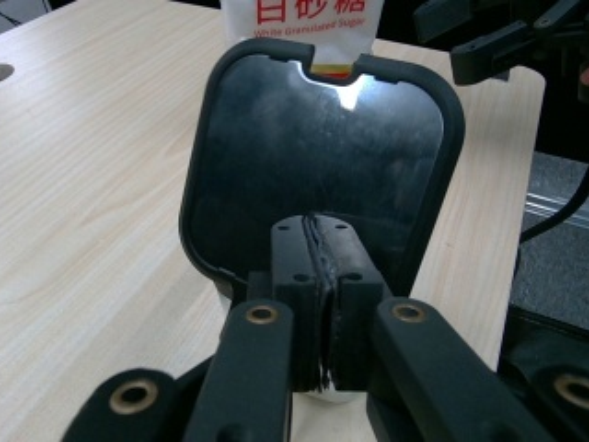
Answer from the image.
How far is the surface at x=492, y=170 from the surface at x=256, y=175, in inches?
9.6 inches
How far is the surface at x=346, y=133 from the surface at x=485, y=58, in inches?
6.6 inches
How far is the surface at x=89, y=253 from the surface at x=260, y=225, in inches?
6.7 inches
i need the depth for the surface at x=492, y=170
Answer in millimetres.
305 millimetres
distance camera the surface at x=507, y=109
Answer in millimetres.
361 millimetres
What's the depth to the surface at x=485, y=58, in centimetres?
24.6 centimetres
